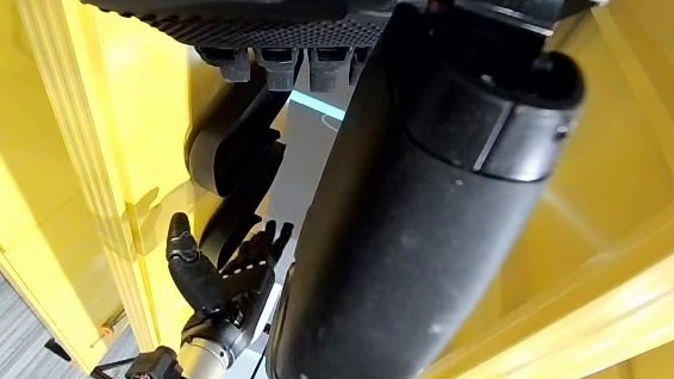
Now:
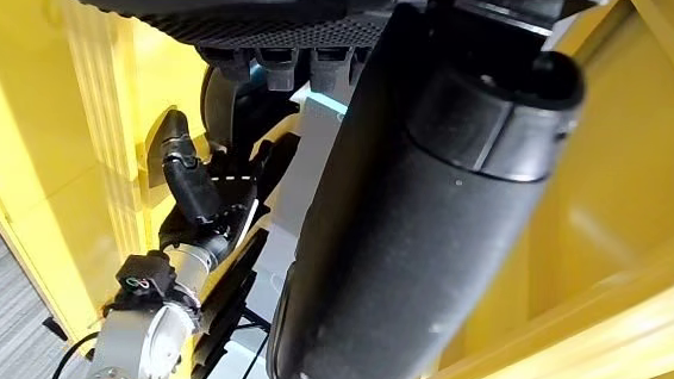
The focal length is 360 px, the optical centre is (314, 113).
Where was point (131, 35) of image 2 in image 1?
[104, 73]
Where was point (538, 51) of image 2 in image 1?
on the gripper
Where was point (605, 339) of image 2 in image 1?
[570, 328]
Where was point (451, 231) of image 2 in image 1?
on the gripper
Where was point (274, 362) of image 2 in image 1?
on the gripper
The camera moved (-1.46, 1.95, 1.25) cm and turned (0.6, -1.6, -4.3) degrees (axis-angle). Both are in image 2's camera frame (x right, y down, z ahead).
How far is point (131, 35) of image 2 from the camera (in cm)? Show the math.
Same point in image 1: (104, 73)
Lens distortion: small
Without the rotation = (104, 73) rotated by (-0.6, 1.6, 4.3) degrees = (121, 62)
Shift in y = 62 - 35 = 27 px
Pixels from centre = 62 - 113 = -51 px
Depth = (focal length · move down - pixels from centre · move ahead) / shift = (360 · 1.95 - (-51) · 1.25) / 27 = (702 - (-63.75)) / 27 = 765.75 / 27 = 28.4 cm
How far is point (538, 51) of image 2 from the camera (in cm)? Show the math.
Same point in image 1: it moves with the camera, so can't triangulate
Estimated depth ≈ 5.0 cm
